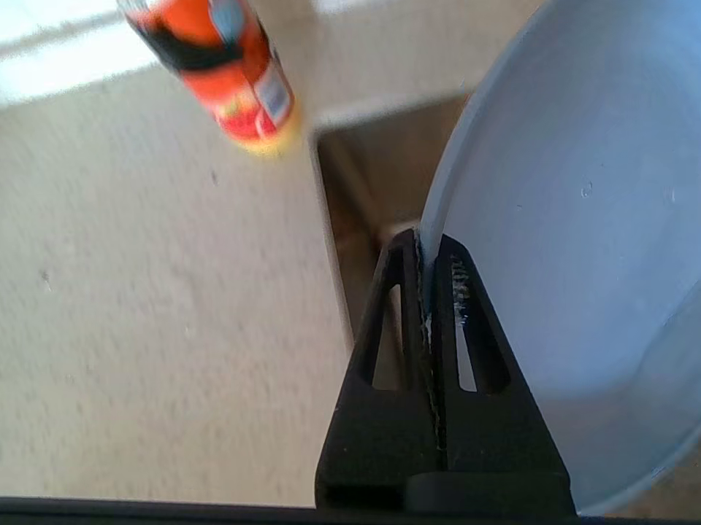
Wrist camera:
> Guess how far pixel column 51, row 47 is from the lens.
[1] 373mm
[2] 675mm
[1]
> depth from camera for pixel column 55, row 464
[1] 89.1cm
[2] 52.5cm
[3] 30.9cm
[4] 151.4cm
[3]
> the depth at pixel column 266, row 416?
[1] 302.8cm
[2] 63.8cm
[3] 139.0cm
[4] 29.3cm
[4]
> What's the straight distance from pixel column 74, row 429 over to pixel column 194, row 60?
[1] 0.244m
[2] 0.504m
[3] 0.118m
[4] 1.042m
[1]
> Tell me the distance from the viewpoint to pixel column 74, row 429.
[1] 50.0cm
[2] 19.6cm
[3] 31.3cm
[3]
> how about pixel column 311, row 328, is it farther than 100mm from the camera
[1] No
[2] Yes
[2]
